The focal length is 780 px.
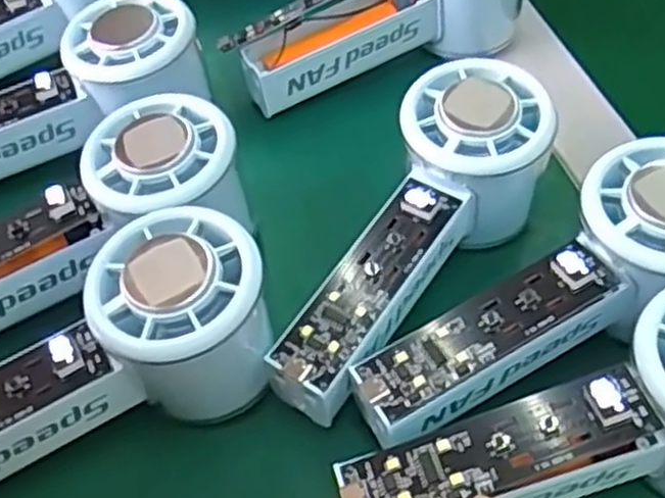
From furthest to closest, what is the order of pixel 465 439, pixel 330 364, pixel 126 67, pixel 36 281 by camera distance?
pixel 126 67 → pixel 36 281 → pixel 330 364 → pixel 465 439

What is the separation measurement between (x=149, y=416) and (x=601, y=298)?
0.16m

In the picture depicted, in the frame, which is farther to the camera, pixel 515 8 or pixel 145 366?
pixel 515 8

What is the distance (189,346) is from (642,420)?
0.13m

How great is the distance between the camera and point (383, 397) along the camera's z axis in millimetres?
252

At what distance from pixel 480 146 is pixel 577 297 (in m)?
0.07

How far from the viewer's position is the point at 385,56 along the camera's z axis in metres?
0.39

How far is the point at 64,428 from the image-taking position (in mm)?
257

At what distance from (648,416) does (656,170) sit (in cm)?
9.1

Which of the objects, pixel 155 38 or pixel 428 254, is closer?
pixel 428 254

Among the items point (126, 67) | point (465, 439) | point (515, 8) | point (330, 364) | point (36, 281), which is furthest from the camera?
point (515, 8)

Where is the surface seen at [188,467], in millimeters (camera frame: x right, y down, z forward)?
(-50, 76, 274)

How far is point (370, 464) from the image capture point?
0.777ft

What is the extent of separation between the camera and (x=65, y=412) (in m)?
0.25

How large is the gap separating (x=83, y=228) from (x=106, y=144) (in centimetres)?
3.3

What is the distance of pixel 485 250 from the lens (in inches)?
12.97

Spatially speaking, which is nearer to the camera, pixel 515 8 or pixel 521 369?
pixel 521 369

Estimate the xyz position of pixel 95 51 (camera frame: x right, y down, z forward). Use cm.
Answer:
(-10.0, -8.4, 32.7)

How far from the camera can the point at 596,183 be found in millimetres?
275

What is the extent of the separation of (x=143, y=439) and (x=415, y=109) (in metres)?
0.16

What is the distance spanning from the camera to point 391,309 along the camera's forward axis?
0.28 m

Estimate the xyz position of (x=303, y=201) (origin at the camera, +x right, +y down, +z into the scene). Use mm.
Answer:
(-15, -25, 407)

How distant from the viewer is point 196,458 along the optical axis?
275 mm
